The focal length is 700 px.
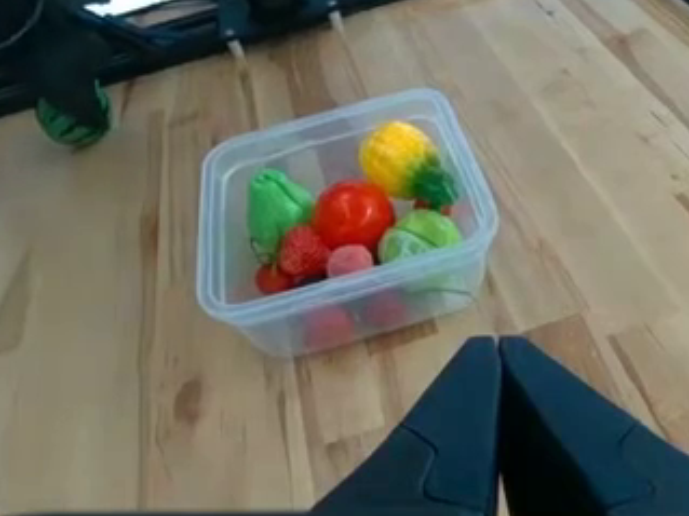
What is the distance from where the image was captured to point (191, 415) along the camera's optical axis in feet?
1.352

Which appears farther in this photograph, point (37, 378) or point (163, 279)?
point (163, 279)

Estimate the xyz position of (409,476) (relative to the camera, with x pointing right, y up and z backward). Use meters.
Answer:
(0.006, -0.020, -0.064)

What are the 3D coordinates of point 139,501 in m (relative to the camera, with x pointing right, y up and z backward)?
(-0.105, -0.127, -0.381)

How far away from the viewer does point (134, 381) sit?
0.442 m

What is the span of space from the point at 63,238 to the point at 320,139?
0.728 feet

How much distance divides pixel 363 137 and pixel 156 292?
0.177 metres

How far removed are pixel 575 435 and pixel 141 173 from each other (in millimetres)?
574

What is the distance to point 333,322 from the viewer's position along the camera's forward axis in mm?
403

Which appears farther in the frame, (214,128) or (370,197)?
(214,128)

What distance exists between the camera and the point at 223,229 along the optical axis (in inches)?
17.39

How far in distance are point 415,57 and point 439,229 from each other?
278 mm

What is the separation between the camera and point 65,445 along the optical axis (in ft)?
1.380

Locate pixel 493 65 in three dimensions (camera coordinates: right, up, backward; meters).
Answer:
(0.131, 0.168, -0.596)

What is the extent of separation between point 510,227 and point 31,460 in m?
0.317

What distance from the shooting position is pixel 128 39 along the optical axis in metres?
0.730

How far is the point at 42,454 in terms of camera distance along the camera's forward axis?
16.54 inches

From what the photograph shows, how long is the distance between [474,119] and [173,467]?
1.094 ft

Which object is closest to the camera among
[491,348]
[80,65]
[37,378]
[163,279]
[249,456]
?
[491,348]

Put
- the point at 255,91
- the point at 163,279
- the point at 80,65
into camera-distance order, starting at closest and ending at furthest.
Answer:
the point at 163,279
the point at 80,65
the point at 255,91

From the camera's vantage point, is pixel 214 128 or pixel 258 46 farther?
pixel 258 46

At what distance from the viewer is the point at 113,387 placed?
0.443 m

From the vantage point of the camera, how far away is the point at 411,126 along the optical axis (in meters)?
0.483
